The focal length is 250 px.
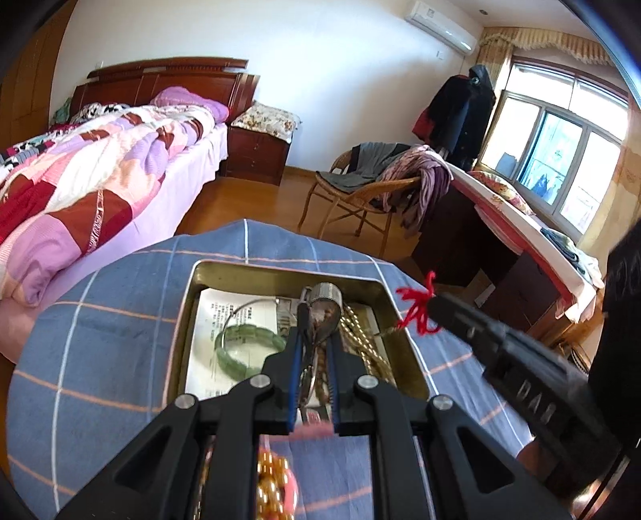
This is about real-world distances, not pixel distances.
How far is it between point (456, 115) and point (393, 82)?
725mm

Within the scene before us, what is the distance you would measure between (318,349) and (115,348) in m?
0.180

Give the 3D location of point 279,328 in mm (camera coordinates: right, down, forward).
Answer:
(-33, 55, 236)

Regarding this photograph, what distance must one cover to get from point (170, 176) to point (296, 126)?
139.8 cm

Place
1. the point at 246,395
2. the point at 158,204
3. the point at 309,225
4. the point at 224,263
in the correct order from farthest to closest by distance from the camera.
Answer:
the point at 309,225 > the point at 158,204 > the point at 224,263 > the point at 246,395

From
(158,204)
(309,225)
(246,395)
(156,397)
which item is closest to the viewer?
(246,395)

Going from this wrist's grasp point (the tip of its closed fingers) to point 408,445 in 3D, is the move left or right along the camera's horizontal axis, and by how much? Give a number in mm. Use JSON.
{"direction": "right", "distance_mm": 25}

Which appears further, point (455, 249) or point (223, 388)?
point (455, 249)

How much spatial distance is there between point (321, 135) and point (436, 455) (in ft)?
7.949

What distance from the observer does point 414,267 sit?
5.311 feet

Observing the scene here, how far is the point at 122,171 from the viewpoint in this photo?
1.576 feet

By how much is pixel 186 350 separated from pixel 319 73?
2.363 m

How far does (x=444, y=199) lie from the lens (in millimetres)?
1392

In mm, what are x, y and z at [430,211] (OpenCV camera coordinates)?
(569, -296, 1070)

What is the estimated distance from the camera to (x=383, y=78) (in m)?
1.712

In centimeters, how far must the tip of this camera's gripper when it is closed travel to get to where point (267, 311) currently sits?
12.4

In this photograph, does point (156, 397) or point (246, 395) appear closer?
point (246, 395)

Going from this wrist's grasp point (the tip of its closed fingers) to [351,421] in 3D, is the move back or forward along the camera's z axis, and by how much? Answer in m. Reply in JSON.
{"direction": "back", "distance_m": 0.066}

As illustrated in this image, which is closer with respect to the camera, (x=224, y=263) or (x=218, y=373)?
(x=218, y=373)

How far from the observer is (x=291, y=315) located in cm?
25.2

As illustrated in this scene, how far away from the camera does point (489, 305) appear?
0.995 metres

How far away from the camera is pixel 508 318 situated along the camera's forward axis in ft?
2.861

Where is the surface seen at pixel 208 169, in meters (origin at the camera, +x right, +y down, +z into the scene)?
(-0.638, -0.631, 1.306)

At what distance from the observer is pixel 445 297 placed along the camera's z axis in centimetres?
13.5

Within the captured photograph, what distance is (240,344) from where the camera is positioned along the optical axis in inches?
7.94

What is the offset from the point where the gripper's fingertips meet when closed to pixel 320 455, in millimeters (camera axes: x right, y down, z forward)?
(6, 107, 21)

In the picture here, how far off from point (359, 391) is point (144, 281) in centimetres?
23.7
